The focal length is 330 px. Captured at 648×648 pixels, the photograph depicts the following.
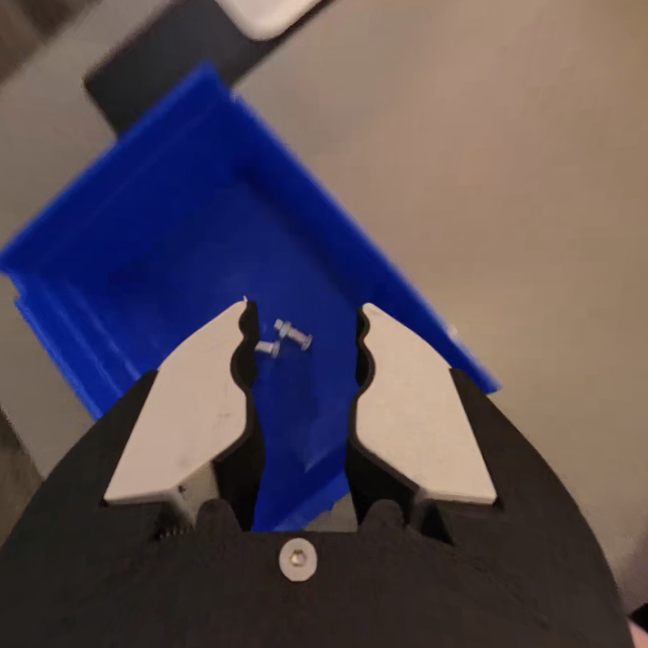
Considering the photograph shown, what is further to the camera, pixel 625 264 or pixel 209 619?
pixel 625 264

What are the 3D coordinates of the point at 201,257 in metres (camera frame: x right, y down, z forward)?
(-0.121, -0.064, 0.317)

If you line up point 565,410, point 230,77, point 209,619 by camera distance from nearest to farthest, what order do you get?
point 209,619
point 565,410
point 230,77

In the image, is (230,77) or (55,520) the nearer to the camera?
(55,520)

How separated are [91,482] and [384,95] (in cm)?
36.4

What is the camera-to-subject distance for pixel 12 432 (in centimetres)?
111.5

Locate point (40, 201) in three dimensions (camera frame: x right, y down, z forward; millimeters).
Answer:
(-302, -128, 337)

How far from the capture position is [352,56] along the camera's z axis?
1.046 feet

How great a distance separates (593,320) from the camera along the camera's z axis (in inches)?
11.32

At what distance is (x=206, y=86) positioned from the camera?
0.226 meters

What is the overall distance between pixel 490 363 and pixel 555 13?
12.26 inches

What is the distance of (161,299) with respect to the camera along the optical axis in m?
0.319

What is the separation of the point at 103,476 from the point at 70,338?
0.226 meters

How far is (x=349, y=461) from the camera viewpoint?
7.5 cm

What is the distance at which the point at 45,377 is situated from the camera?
32.6cm

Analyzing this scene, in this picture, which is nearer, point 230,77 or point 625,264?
point 625,264

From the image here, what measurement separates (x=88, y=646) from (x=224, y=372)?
0.057 meters

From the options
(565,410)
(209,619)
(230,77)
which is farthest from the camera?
(230,77)

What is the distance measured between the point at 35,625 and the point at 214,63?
1.384ft

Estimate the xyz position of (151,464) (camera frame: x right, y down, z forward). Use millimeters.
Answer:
(-36, 29, 65)

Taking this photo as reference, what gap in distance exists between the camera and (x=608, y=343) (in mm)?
285

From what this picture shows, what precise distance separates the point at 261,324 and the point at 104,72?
0.315 metres

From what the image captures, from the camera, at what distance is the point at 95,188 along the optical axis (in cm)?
23.1
